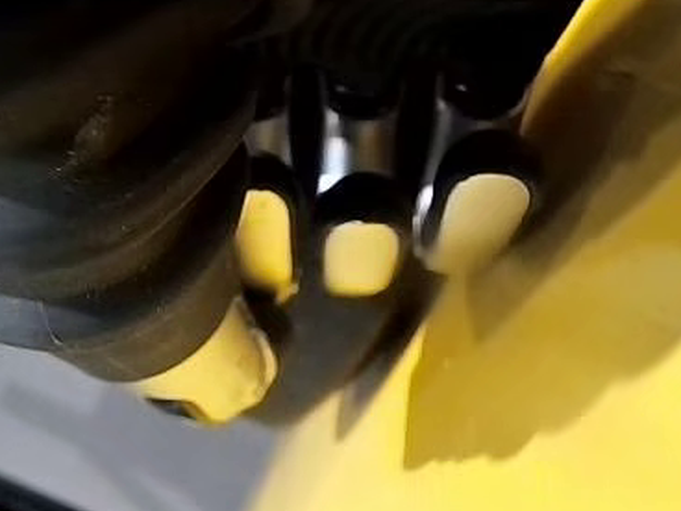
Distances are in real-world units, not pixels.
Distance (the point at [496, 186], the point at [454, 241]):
15 millimeters.
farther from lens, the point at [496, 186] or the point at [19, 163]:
The point at [496, 186].
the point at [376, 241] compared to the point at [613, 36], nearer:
The point at [376, 241].
